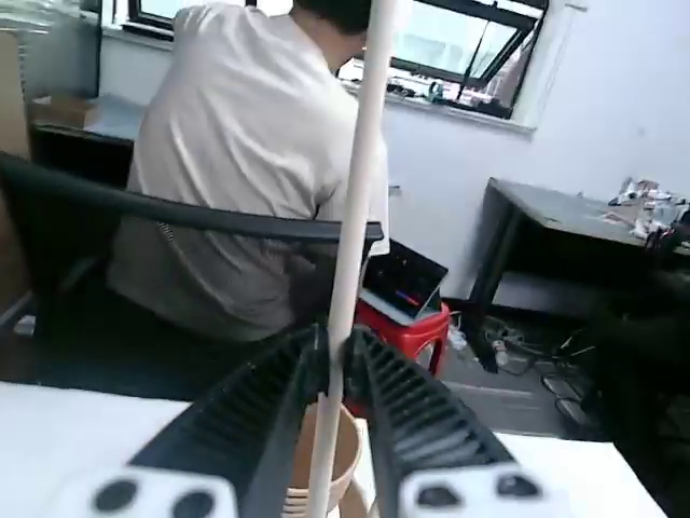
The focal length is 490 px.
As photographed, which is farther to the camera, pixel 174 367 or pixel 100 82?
pixel 100 82

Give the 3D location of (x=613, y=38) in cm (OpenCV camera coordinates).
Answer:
(112.0, -87.4, 199.9)

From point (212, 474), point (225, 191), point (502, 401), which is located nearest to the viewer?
point (212, 474)

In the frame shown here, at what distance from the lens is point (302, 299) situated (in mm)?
793

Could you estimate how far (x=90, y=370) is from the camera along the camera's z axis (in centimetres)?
72.1

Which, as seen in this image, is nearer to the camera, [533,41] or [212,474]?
[212,474]

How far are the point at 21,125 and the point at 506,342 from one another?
1881 millimetres

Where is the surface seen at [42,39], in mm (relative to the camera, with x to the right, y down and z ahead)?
(-939, -675, 1550)

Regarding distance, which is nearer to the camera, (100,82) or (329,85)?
(329,85)

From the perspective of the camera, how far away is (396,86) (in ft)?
6.88

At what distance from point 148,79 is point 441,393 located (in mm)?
2175

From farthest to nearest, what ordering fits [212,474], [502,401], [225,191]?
[502,401]
[225,191]
[212,474]

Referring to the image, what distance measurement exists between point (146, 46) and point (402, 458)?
219.4 cm

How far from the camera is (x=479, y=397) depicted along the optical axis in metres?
1.75

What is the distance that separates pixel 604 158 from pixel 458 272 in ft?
2.62

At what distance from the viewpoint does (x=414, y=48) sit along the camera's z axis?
2139 mm

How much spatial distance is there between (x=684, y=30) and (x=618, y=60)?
29.0 cm

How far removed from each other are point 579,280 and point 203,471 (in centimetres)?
237.3

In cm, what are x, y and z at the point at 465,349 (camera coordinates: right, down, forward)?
(51.9, 39.6, 201.7)

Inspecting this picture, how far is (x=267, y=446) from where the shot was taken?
0.09m

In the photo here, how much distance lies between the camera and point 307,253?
726 millimetres

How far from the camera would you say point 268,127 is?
693 millimetres

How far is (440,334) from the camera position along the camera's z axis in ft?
4.85
